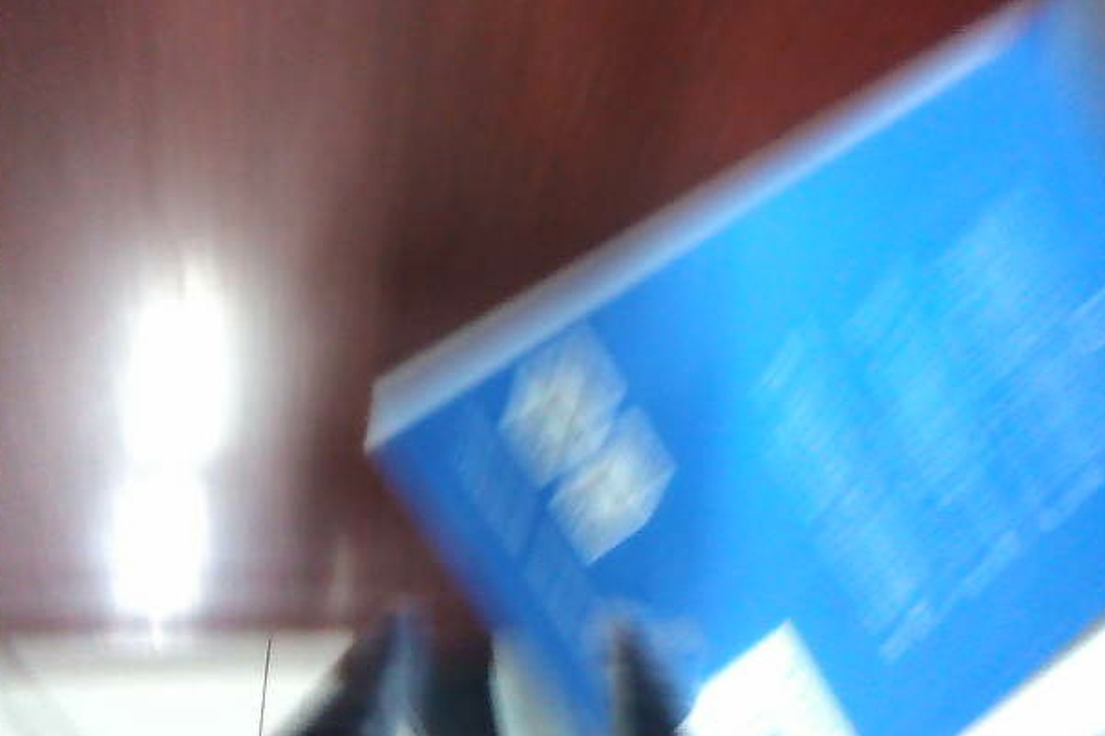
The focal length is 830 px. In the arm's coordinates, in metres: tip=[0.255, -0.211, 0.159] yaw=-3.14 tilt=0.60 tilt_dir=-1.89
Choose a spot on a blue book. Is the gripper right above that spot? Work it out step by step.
Blue book: pixel (866, 424)
Going straight down, the gripper lands at: (451, 496)
Offset right in the picture ≈ 0.111 m
Offset up in the picture ≈ 0.019 m
Picture right, in the arm's axes = (cos(yaw), sin(yaw)) = (cos(-3.14), sin(-3.14)) = (-1.000, -0.002)
Picture up, in the arm's axes = (-sin(yaw), cos(yaw)) = (0.002, -1.000)
Move = offset right * picture right + offset up * picture up = 0.111 * (-1.000, -0.002) + 0.019 * (0.002, -1.000) = (-0.111, -0.019) m
New position = tip + move = (0.255, -0.211) + (-0.111, -0.019) = (0.144, -0.230) m
Length of the move = sqrt((-0.111)^2 + (-0.019)^2) = 0.113 m
Lined up (within 0.02 m)? 0.113 >= 0.02, so no
